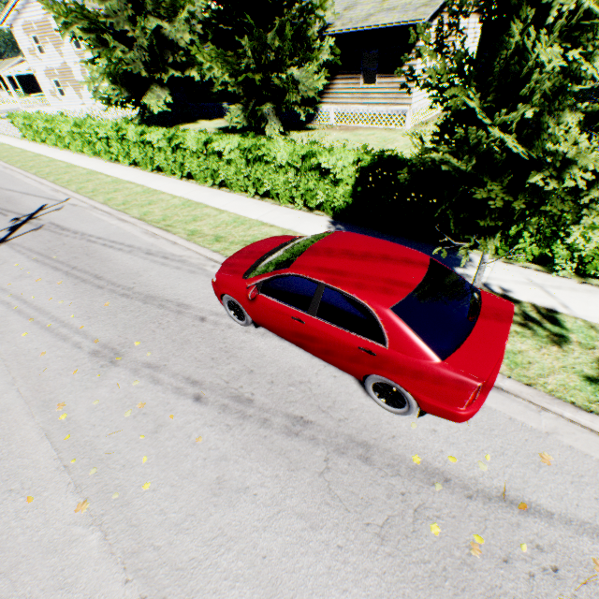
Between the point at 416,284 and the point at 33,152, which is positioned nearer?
the point at 416,284

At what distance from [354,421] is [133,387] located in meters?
3.48

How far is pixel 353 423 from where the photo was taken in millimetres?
4059

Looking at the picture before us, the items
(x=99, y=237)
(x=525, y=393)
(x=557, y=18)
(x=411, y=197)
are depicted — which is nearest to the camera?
(x=557, y=18)

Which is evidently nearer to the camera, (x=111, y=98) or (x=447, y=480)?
(x=447, y=480)

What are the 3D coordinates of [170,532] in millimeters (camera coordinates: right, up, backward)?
(-1408, -2545, -3277)

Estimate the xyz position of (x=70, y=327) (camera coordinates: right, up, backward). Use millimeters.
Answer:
(-4620, -557, -6047)

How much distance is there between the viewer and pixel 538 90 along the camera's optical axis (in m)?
2.69

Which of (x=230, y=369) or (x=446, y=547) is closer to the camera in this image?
(x=446, y=547)

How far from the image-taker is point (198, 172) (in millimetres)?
11719

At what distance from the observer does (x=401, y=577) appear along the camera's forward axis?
2855 millimetres

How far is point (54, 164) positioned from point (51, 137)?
4.64m

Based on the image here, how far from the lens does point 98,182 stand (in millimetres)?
13312

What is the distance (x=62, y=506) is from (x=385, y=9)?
2120cm

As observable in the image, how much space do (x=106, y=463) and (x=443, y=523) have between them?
4.10 meters

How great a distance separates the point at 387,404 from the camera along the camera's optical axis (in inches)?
162

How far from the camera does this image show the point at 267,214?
30.3ft

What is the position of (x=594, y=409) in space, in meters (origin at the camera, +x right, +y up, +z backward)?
(3.78, -1.41, -3.84)

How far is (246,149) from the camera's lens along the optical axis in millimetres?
9477

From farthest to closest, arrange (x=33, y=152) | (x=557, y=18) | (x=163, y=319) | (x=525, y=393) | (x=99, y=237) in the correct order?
(x=33, y=152), (x=99, y=237), (x=163, y=319), (x=525, y=393), (x=557, y=18)

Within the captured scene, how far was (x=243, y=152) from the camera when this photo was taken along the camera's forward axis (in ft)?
31.6

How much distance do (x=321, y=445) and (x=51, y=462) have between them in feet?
11.8

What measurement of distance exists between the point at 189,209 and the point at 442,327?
910cm
